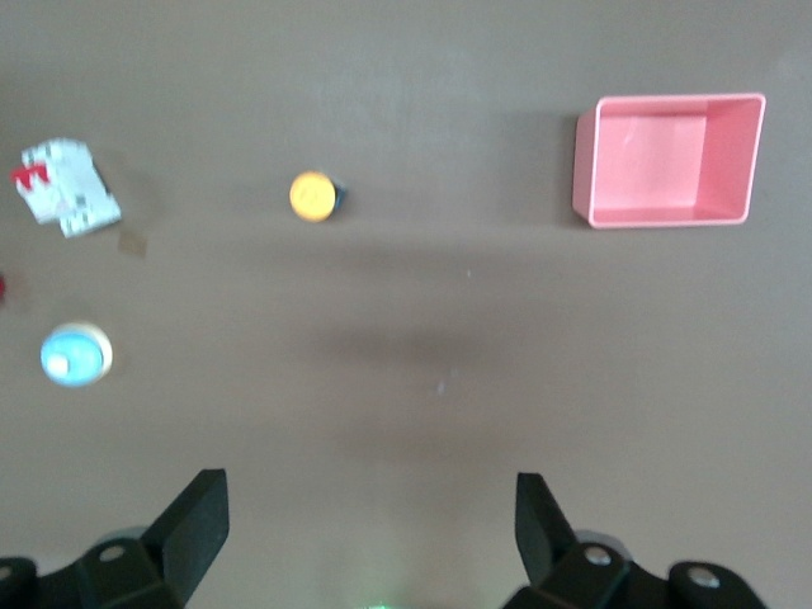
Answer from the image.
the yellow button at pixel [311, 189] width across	4cm
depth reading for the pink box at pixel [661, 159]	49cm
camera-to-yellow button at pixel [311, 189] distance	42cm
